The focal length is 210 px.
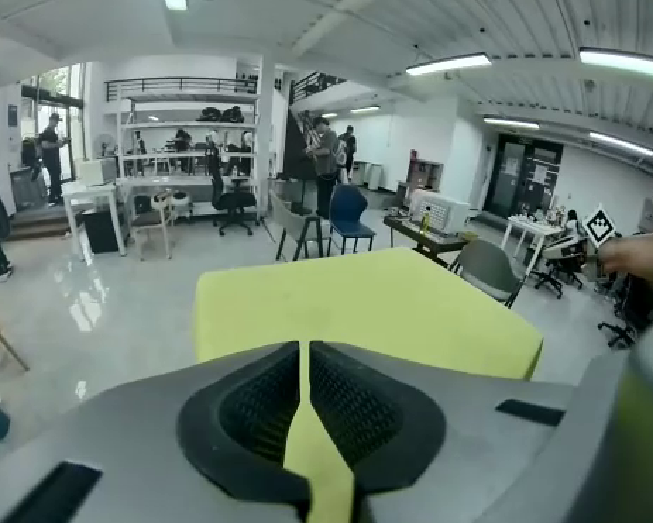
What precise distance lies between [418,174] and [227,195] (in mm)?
4975

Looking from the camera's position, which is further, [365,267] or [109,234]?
[109,234]

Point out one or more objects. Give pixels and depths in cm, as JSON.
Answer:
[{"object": "cloth", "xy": [373, 303], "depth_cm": 61.7}]

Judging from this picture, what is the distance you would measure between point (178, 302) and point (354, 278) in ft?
5.626

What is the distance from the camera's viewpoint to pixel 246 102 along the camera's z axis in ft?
9.825

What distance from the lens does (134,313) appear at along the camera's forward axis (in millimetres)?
1407

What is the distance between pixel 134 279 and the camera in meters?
1.731

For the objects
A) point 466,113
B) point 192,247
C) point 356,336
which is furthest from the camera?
point 466,113

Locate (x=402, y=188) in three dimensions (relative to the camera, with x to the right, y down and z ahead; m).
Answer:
(2.210, -2.060, 5.818)

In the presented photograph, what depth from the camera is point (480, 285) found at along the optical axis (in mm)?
1560

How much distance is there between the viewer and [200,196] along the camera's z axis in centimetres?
344.6

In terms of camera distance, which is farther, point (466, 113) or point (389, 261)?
point (466, 113)

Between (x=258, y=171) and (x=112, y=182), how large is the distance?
93.42 inches

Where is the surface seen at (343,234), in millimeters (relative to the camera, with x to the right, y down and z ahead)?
(185, -287, 2302)

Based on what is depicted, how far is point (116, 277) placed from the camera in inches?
66.43

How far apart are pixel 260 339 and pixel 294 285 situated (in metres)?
0.219

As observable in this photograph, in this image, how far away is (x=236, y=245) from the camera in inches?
106.30

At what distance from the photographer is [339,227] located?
7.941 feet
